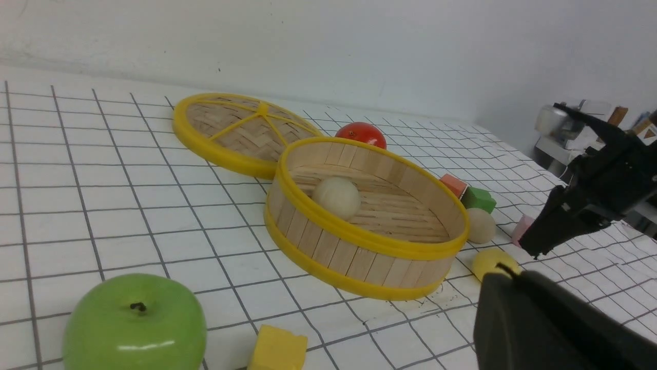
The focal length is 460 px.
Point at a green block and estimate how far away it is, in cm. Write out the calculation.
Location: (478, 199)
Opposite edges: (462, 195), (495, 204)
Size in the image = √((495 - 462)² + (204 - 195)²) = 34 px
Actual size ≈ 4.6 cm
Distance from the camera = focal length × actual size / size in the image = 460 × 4.6 / 34 = 62.2 cm
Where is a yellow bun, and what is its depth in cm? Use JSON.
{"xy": [484, 260], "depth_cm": 52.1}
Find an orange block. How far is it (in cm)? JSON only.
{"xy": [459, 185], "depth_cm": 67.9}
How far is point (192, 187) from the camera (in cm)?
50.0
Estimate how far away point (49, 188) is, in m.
0.421
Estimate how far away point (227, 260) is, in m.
0.420
